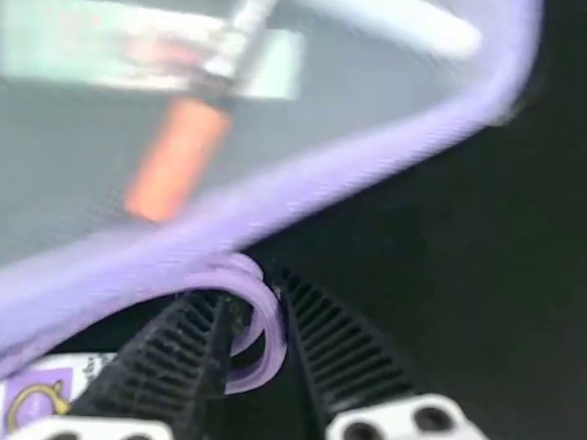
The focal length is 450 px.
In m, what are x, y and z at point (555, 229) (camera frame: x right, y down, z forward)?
(0.100, 0.003, 0.171)

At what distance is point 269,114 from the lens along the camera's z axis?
4.88 inches

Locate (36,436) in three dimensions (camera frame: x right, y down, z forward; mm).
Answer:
(-41, 35, 73)

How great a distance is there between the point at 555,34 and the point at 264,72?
10.3 centimetres

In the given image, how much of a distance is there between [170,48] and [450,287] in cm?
11.9

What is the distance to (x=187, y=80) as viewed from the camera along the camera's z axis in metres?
0.116

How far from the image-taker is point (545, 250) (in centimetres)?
17.2

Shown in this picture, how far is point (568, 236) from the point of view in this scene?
174mm

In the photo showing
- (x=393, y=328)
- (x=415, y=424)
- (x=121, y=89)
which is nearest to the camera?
(x=415, y=424)

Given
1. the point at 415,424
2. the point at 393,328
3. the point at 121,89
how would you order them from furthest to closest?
the point at 393,328 > the point at 121,89 > the point at 415,424

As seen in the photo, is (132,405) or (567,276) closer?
(132,405)

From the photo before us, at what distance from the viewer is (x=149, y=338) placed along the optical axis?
0.101 m

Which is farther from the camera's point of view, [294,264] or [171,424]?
[294,264]

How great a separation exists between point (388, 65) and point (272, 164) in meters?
0.045

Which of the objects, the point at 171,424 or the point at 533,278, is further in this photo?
the point at 533,278

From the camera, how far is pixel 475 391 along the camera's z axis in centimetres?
17.5

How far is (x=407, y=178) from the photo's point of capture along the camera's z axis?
5.71 inches

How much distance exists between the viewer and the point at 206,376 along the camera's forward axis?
95mm

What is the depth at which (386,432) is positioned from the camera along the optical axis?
0.248 ft

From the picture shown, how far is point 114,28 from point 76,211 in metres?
0.045

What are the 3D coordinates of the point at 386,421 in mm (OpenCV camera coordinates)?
(16, 35, 78)

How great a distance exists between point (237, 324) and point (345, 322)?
3.1 cm

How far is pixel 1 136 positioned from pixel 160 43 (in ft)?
0.139
